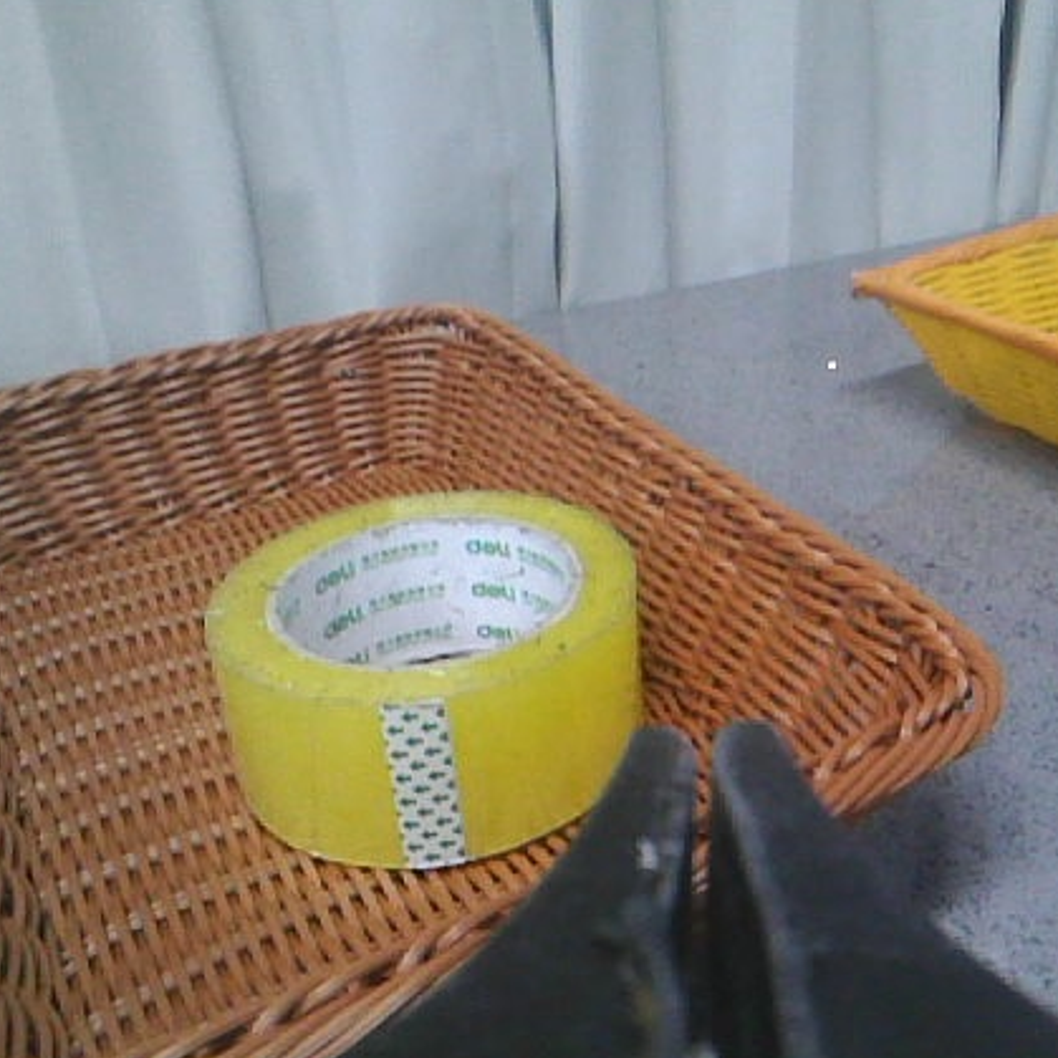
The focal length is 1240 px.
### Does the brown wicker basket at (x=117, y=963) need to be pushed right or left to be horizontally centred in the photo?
right

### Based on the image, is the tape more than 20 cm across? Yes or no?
no

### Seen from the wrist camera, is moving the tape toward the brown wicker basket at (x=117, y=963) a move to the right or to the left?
left

